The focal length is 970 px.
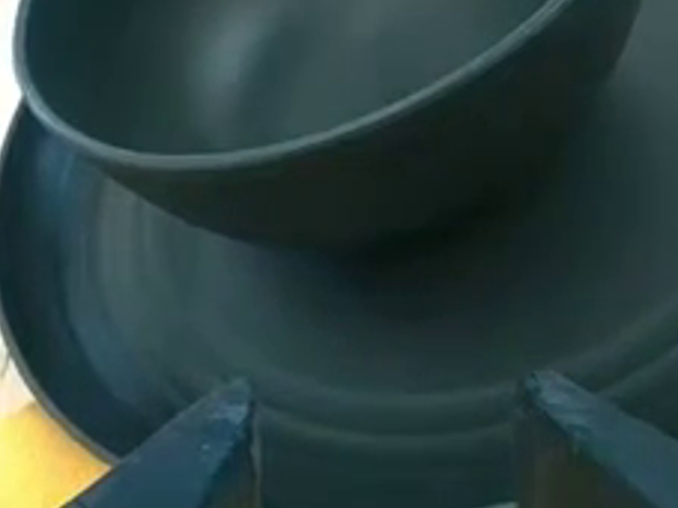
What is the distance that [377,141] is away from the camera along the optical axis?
0.16m

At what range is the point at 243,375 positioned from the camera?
22.9 cm

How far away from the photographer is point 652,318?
8.05 inches

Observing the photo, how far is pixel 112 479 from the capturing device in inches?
3.06

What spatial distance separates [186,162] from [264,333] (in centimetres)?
7.8

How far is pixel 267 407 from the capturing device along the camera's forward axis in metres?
0.22

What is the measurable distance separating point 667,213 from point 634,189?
1.0 centimetres

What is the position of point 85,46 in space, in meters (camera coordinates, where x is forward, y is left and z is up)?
(0.229, 0.061, 0.050)

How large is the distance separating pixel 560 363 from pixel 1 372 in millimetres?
157

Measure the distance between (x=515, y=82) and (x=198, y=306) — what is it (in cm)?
11.1

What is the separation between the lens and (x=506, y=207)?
234 millimetres

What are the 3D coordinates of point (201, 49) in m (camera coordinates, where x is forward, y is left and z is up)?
(0.260, 0.037, 0.055)

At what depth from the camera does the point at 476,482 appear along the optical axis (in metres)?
0.18

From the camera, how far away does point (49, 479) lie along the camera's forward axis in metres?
0.22

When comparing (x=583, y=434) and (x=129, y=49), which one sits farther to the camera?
(x=129, y=49)

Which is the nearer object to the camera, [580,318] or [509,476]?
[509,476]

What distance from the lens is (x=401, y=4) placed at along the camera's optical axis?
0.868 ft

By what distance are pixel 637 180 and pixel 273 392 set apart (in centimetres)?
9.7

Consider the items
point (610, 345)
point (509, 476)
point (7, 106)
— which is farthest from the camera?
point (7, 106)

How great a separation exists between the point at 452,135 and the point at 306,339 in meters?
0.08

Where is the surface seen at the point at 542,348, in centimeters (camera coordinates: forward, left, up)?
(21.0, -4.3, -2.0)

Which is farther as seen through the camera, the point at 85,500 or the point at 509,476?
the point at 509,476

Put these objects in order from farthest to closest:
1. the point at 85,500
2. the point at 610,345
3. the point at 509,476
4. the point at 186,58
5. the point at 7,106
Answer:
the point at 7,106 > the point at 186,58 > the point at 610,345 > the point at 509,476 > the point at 85,500
